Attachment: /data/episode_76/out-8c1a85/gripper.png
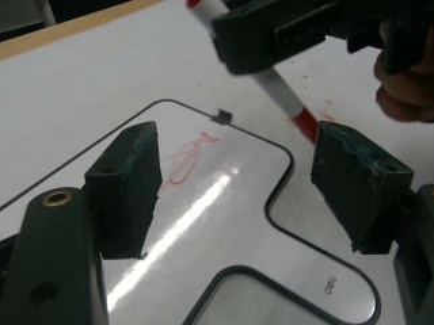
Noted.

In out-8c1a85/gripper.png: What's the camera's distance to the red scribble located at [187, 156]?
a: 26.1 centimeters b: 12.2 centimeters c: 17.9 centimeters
a
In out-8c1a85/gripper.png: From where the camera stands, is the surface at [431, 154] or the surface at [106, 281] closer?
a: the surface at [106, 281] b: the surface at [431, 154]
a
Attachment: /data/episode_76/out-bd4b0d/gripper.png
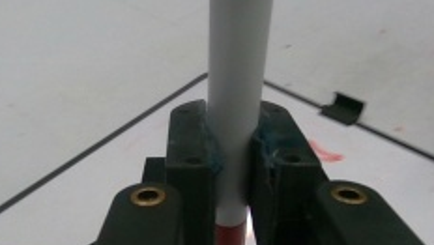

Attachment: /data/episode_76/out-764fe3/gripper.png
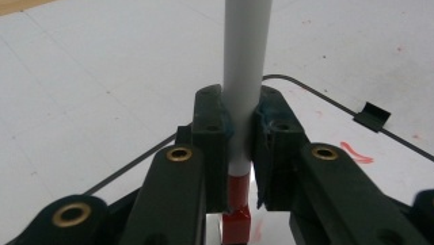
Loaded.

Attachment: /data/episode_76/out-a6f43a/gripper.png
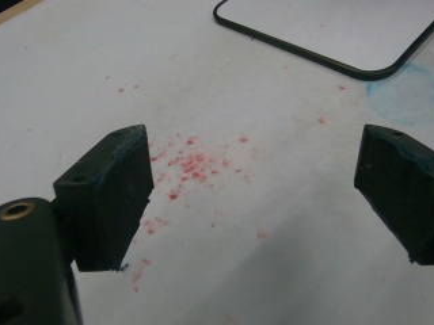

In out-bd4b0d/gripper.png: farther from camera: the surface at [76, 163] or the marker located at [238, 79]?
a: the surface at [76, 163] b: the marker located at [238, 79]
a
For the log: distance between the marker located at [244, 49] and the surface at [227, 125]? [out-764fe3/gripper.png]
2.1 centimeters
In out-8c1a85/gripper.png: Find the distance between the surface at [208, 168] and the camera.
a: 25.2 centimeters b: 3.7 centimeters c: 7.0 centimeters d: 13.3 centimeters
a
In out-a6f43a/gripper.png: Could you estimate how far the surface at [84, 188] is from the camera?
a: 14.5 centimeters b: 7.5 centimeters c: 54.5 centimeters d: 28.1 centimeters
b
